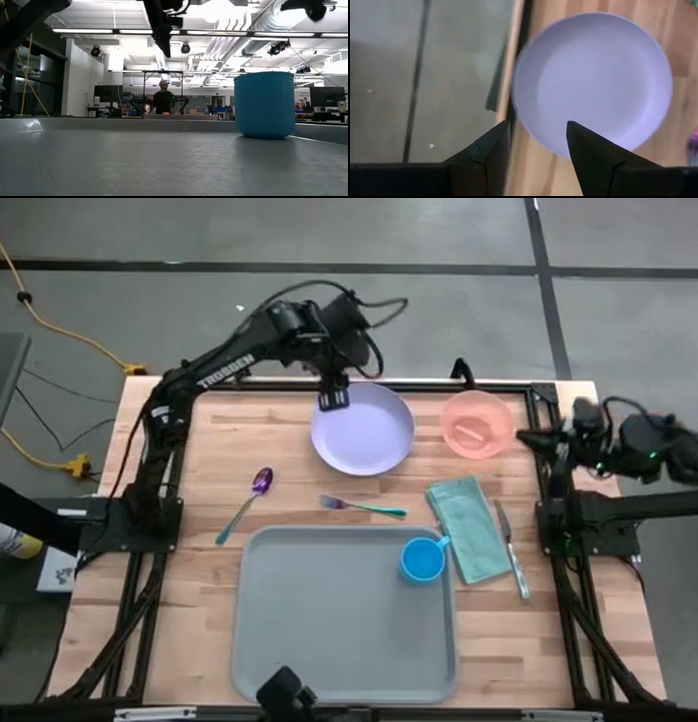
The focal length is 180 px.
sideways offset of the plate seen at x=594, y=82 from fingertips:
right by 11.6 cm
TCP to the plate seen at x=594, y=82 along tool axis:
21.7 cm
